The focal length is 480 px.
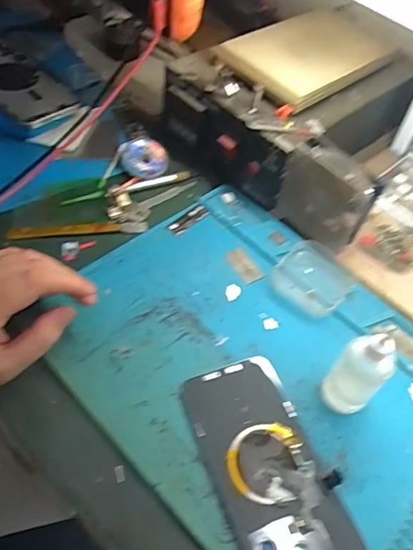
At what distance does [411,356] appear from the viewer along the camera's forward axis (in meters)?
0.399

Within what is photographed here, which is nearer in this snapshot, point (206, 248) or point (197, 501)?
point (197, 501)

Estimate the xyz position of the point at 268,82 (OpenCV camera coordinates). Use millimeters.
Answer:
(57, -175, 437)

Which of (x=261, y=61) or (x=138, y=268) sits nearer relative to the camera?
(x=138, y=268)

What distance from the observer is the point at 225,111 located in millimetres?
449

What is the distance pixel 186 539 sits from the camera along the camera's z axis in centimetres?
30.3

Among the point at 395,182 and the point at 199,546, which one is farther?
the point at 395,182

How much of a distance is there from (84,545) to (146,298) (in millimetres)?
310

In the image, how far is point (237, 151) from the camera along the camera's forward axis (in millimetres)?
465

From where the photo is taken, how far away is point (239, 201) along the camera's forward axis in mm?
491

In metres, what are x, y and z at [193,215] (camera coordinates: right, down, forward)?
(-0.013, -0.058, 0.474)

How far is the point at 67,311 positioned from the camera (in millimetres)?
346

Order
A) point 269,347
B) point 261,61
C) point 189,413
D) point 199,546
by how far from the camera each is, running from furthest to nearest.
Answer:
point 261,61, point 269,347, point 189,413, point 199,546

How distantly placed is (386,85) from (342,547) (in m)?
0.432

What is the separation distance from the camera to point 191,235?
45.9cm

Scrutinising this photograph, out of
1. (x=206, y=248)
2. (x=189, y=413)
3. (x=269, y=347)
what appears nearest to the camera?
(x=189, y=413)

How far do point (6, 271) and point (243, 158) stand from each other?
24.2 centimetres

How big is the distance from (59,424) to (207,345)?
0.124 metres

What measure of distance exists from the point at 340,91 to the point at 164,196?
0.204 m

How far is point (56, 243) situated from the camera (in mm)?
439

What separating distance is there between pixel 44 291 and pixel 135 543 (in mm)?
169

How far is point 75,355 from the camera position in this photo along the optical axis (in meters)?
0.368

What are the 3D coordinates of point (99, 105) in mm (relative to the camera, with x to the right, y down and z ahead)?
(-98, -156, 444)
